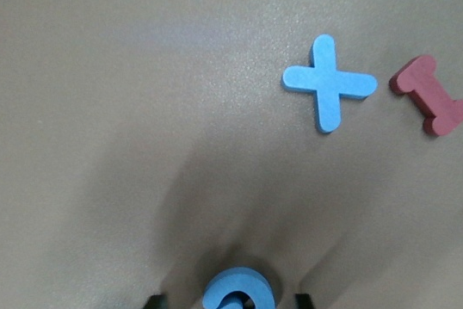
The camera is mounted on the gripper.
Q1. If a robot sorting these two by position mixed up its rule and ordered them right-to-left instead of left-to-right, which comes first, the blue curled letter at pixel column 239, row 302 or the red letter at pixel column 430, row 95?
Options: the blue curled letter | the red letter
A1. the red letter

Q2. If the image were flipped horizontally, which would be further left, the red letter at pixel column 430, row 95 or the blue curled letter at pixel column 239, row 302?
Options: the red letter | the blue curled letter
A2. the red letter

